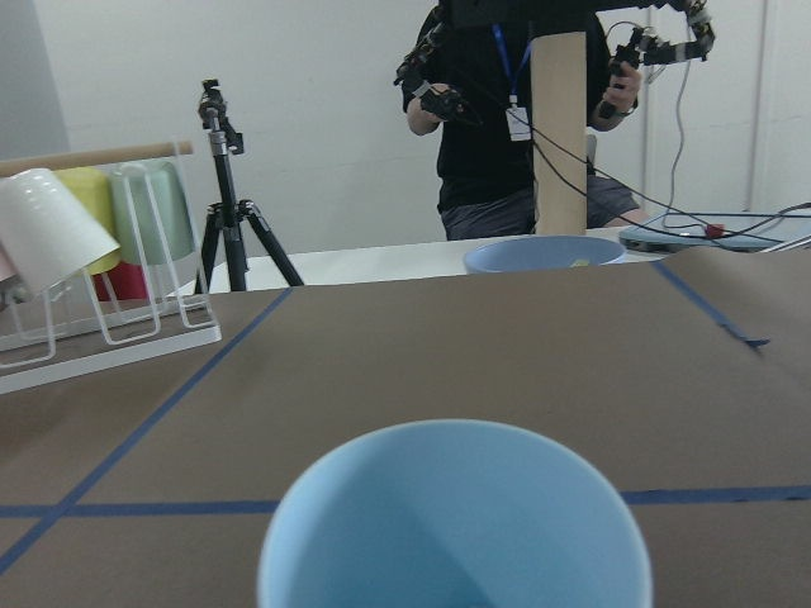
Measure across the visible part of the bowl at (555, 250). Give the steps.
Physical span: about 19.7 cm
Edges: (463, 258), (623, 246)
Span in the image = sqrt((623 - 463)^2 + (258 - 246)^2) = 160 px
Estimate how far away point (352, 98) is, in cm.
237.4
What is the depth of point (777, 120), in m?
2.270
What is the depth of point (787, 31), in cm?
216.8
